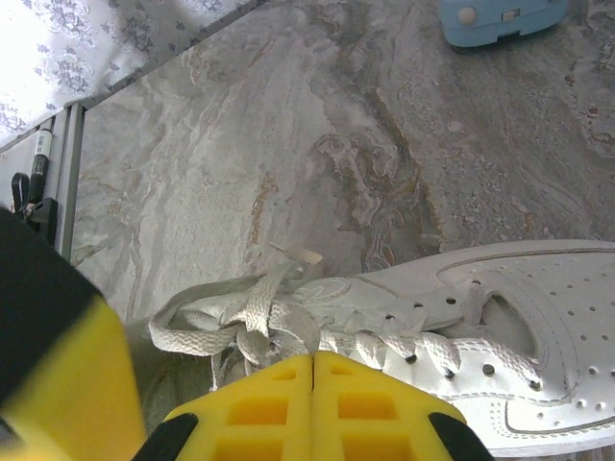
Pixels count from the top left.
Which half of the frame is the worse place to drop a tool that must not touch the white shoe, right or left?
right

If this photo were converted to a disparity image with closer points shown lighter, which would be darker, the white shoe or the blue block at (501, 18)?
the blue block

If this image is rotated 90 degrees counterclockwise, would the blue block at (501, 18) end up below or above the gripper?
above

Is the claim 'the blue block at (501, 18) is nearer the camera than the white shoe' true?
no

